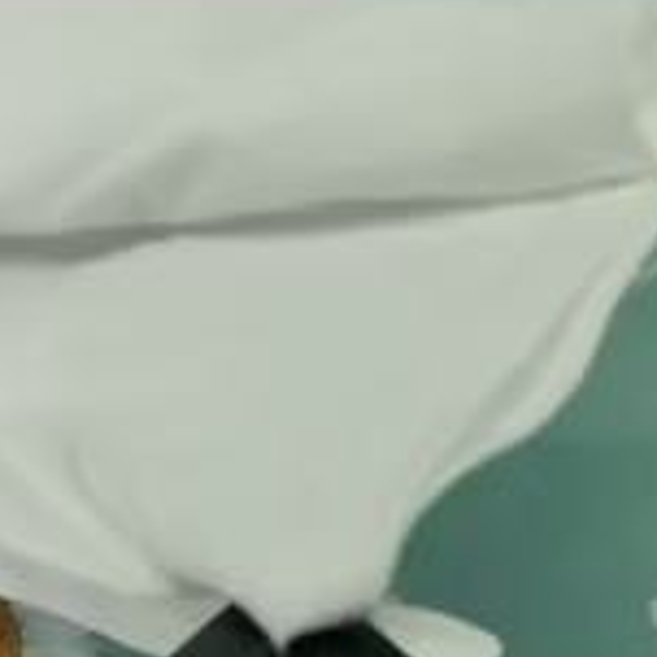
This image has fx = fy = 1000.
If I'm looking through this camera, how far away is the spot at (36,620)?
approx. 36 cm
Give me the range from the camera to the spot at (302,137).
approx. 27 cm
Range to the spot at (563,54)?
approx. 25 cm
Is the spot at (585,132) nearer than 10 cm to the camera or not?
no
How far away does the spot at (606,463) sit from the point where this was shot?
approx. 26 cm
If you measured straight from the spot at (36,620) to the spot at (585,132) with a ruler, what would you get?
approx. 26 cm
